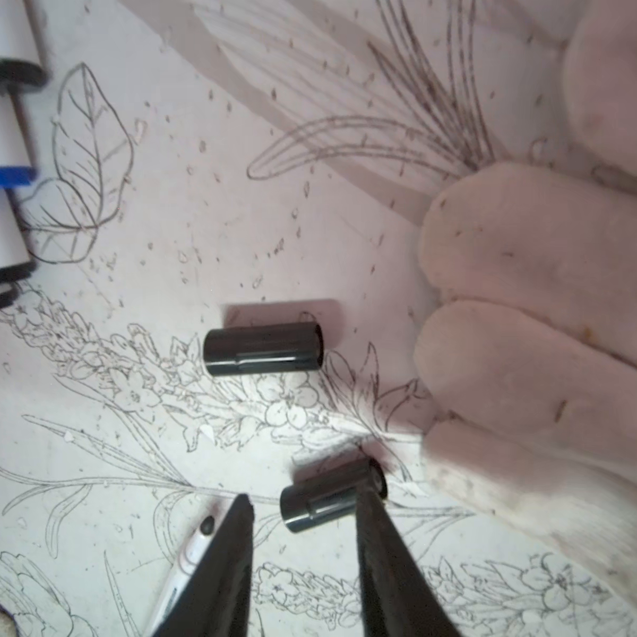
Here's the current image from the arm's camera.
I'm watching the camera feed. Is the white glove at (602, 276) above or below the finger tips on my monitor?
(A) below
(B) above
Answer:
B
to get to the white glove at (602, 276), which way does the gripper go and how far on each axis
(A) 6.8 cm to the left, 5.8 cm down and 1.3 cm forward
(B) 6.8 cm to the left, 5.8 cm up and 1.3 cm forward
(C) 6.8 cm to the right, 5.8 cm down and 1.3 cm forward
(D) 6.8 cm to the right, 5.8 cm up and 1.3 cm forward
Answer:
D
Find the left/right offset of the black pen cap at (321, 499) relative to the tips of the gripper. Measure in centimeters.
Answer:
0.7 cm to the right.
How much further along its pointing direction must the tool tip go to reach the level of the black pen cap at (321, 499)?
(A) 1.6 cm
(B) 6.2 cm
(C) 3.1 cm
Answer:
A
